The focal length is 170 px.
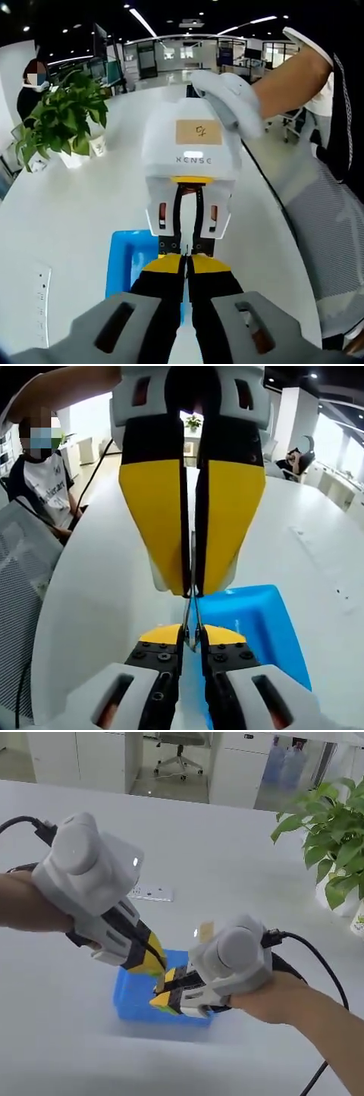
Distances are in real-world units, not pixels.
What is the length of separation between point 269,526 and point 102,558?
40.0 cm

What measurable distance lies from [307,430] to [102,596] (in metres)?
4.37

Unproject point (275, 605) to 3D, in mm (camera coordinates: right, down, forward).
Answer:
(126, 78, 195)

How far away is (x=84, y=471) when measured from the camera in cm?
278.2

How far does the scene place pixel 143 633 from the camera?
203 millimetres

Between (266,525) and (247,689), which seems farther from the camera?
(266,525)

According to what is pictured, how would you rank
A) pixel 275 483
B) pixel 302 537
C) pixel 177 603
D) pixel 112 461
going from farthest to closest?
pixel 112 461 > pixel 275 483 > pixel 302 537 > pixel 177 603

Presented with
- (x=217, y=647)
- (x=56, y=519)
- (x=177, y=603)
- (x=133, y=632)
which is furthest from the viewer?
(x=56, y=519)

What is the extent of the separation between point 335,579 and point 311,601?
0.418ft

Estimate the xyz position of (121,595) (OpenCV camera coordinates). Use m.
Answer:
(-0.095, 0.073, 0.244)

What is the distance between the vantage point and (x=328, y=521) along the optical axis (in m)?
0.47

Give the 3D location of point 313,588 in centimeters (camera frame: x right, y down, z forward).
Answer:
(26.2, 8.1, 25.8)

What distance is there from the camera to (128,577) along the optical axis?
0.27 meters

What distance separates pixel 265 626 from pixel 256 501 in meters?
0.22

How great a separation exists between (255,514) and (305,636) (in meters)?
0.34

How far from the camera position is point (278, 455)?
2.69 metres

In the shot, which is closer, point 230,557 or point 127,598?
point 230,557

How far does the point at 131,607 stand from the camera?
9.10 inches

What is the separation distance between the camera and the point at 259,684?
0.156 ft

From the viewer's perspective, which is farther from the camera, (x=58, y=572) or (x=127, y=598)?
(x=58, y=572)

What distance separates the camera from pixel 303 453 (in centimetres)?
138.1

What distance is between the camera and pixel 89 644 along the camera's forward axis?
0.18 meters

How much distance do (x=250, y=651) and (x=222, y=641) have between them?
0.02m
